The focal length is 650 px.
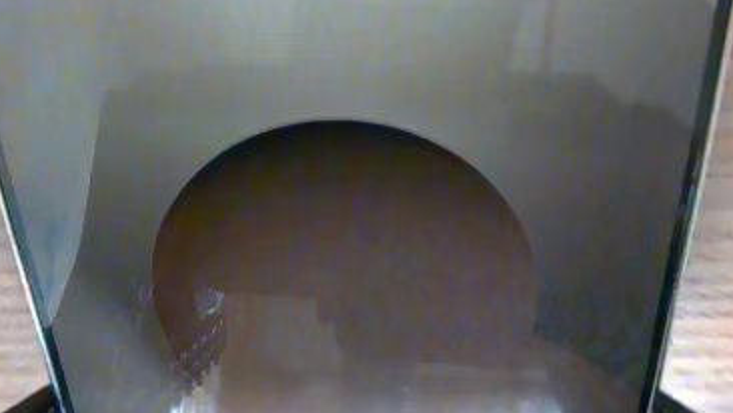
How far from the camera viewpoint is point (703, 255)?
107mm

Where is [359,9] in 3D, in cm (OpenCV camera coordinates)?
(-0.1, -2.3, 7.6)

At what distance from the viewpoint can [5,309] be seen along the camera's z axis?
111mm

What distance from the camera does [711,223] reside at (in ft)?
0.34

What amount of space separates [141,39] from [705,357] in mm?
105

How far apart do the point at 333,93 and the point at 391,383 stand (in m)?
0.04

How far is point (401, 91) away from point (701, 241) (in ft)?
0.20

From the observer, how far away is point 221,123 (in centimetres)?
8.0

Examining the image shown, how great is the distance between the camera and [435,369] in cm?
9.2

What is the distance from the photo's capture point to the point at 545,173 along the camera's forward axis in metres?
0.08

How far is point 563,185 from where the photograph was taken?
84 millimetres

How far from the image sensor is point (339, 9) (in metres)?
0.08

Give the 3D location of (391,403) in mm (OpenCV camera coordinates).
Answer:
(4, 28, 94)

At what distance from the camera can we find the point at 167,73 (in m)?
0.08

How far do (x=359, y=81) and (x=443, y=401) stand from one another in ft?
0.15

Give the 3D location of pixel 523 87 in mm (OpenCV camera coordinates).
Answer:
(19, -15, 79)

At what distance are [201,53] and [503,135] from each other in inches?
1.51
